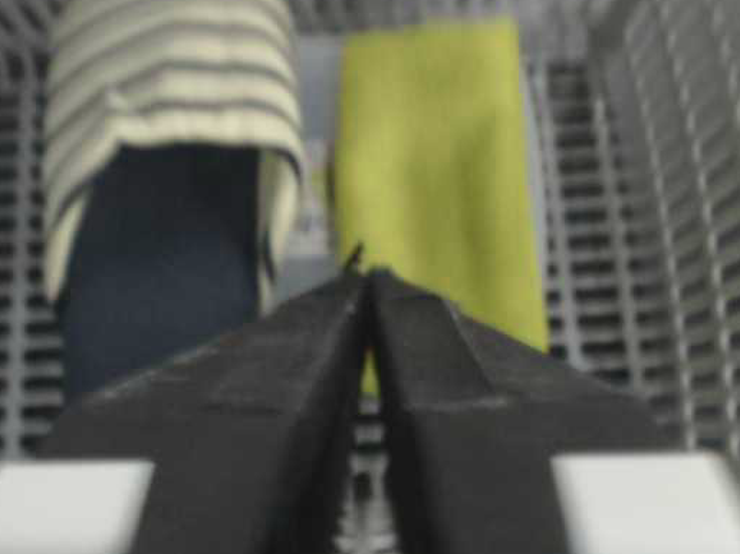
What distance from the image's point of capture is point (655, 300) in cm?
48.1

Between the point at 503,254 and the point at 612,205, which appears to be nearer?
the point at 503,254

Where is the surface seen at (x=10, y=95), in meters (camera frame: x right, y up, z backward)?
(-0.209, 0.106, -0.532)

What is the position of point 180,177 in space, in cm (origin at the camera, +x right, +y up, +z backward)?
(-8.4, 4.4, -40.6)

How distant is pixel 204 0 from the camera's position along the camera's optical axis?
390mm

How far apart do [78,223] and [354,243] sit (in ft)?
0.398

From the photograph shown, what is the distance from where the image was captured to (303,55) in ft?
1.414

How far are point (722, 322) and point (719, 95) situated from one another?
0.104m

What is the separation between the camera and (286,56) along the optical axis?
0.402 m

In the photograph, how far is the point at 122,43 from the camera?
0.384 m

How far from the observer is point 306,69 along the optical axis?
431mm

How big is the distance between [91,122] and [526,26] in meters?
0.263

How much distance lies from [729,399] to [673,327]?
63 millimetres

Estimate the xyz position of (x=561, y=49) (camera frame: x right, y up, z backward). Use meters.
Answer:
(0.111, 0.133, -0.527)

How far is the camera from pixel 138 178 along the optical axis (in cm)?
40.6

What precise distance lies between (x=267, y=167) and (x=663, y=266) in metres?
0.218

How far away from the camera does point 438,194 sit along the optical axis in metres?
0.392

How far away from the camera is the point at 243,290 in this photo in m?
0.390

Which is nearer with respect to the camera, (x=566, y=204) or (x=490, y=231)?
(x=490, y=231)

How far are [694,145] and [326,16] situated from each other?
21.4 centimetres
